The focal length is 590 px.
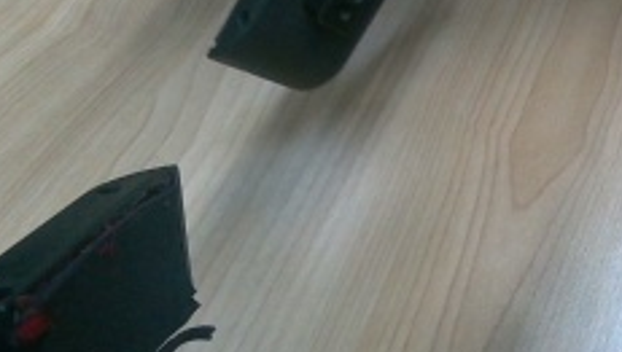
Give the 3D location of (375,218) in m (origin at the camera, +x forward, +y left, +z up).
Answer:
(0.180, -0.020, -0.013)

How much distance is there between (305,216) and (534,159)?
7.6cm

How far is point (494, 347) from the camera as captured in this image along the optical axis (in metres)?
0.16

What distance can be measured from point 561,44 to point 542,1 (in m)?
0.02

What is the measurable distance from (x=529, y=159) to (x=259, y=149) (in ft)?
0.29

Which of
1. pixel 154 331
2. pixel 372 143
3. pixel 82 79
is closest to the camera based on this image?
pixel 154 331

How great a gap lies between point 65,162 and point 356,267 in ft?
0.35

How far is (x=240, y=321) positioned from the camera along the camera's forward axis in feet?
0.56

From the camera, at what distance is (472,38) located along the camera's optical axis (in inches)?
8.22

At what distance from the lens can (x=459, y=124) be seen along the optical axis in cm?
19.2

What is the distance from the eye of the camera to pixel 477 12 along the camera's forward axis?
0.21 metres

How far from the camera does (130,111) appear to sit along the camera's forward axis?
0.22 meters

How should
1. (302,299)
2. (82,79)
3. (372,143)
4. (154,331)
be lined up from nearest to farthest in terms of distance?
1. (154,331)
2. (302,299)
3. (372,143)
4. (82,79)

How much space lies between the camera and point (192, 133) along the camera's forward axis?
0.21 m

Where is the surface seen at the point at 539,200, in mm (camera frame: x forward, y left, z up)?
(174, -71, -8)

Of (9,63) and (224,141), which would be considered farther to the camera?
(9,63)

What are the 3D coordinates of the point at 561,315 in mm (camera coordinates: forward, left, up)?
(156, -71, -40)

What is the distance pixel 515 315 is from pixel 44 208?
15.1 cm

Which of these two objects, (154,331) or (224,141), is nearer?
(154,331)

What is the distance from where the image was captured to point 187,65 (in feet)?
0.73

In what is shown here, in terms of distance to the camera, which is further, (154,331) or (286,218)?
(286,218)

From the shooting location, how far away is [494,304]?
0.529ft

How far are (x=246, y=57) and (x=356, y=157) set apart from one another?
88mm
